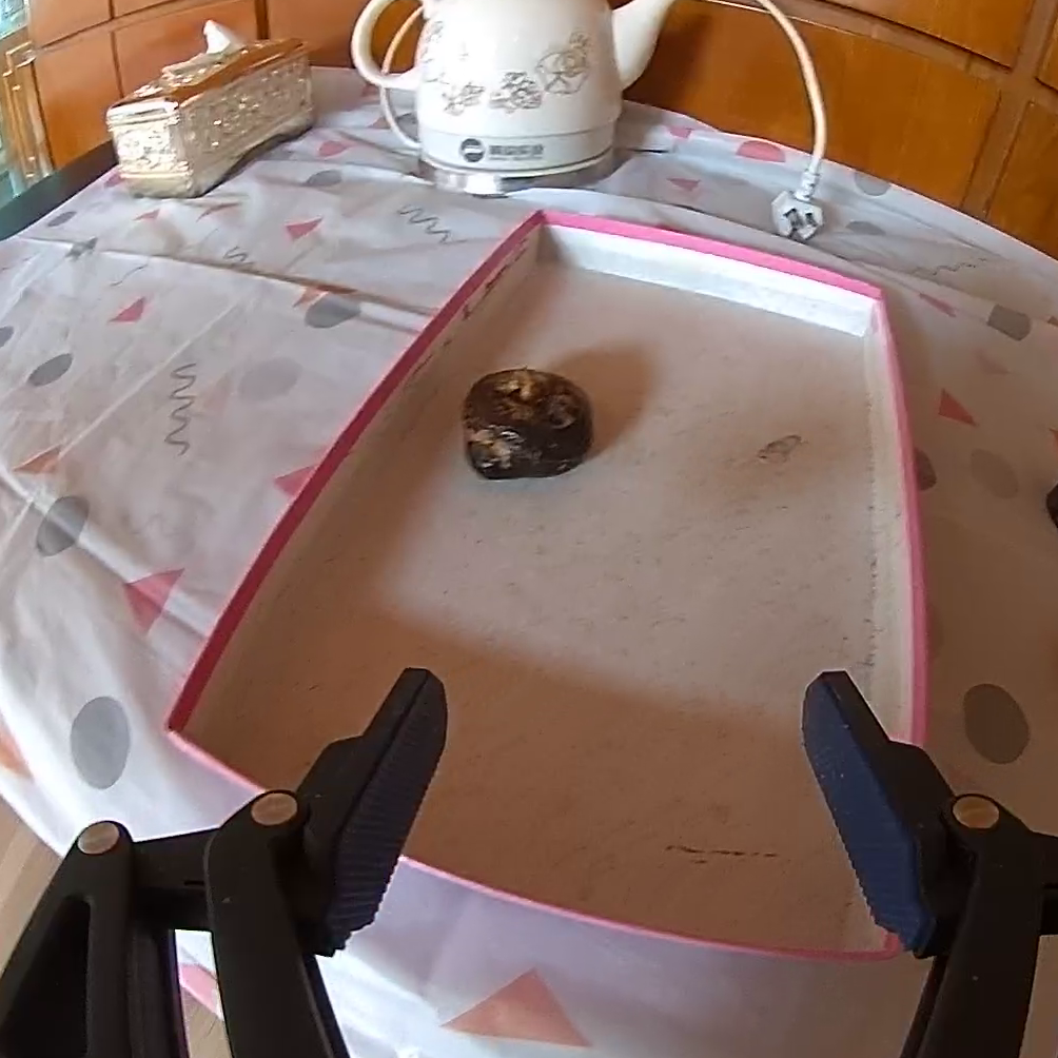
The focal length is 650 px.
**Question:** What's the minimum gripper opening that fits around the dark lumpy fruit? Report lengths in mm. Format: JSON
**Answer:** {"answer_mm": 45}

**Question:** How do the pink-rimmed white tray and the white electric kettle compare, which is closer to the camera? Format: JSON
**Answer:** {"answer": "pink-rimmed white tray"}

**Question:** I need to know which is nearer the camera, the dark lumpy fruit or the gold tissue box. Format: JSON
**Answer:** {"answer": "dark lumpy fruit"}

